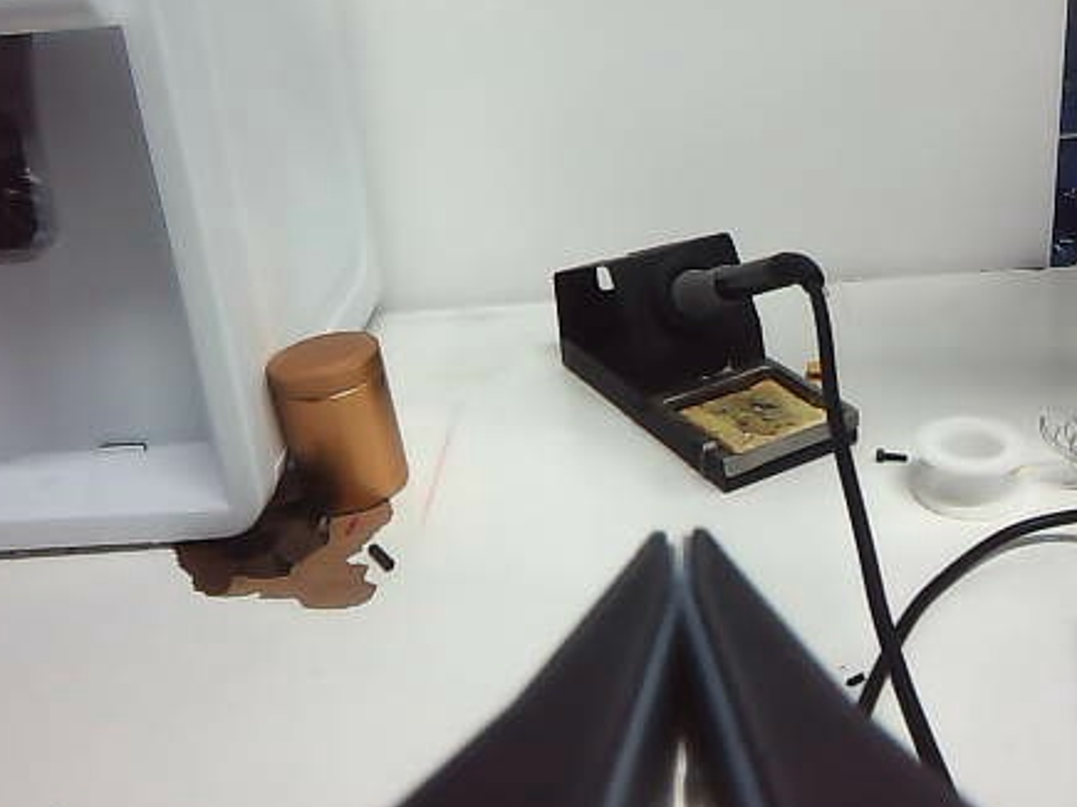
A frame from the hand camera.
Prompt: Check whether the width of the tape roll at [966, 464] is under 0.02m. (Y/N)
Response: N.

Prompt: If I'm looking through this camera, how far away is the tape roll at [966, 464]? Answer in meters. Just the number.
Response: 0.473

